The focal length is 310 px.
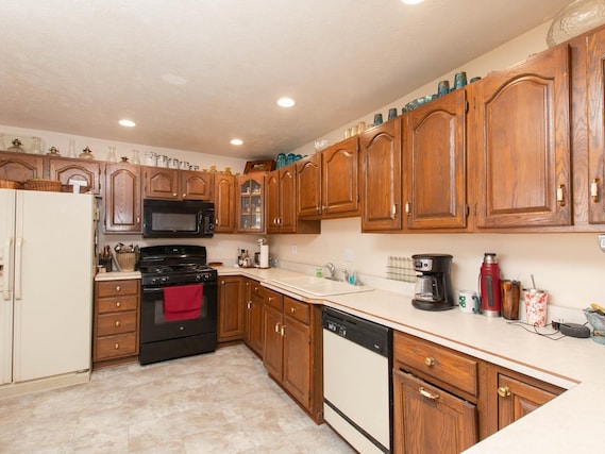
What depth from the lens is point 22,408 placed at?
243cm

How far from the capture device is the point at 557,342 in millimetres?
1284

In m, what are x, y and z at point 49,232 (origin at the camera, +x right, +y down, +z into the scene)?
(-2.23, 0.05, 2.75)

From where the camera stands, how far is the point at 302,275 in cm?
337

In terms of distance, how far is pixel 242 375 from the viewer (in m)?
2.98

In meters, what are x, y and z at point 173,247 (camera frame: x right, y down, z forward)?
(-1.62, 0.26, 3.93)

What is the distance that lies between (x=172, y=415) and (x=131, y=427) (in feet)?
0.89

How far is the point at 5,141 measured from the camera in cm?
309

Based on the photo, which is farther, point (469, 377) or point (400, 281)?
point (400, 281)

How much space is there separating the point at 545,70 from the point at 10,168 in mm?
4254

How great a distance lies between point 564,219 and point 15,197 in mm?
3743

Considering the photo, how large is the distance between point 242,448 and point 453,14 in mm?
2741

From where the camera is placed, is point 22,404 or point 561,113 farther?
point 22,404

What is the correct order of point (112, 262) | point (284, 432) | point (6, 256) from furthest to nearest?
1. point (112, 262)
2. point (6, 256)
3. point (284, 432)

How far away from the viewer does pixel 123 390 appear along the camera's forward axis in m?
2.70

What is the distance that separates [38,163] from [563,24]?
4206mm

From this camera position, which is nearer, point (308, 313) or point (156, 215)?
point (308, 313)

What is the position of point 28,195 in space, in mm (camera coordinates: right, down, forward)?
(-2344, -272, 2675)

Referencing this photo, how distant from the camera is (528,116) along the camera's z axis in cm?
135

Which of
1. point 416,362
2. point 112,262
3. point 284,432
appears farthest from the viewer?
point 112,262

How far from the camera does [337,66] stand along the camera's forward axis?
2.03 meters

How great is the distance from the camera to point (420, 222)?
6.11 feet

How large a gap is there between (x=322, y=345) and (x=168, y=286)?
1916mm
